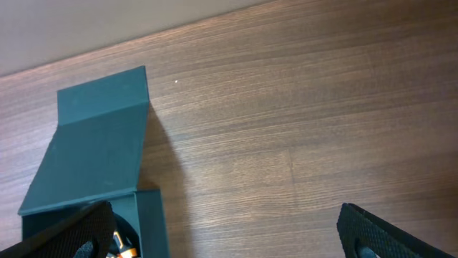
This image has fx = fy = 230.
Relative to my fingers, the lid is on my left.
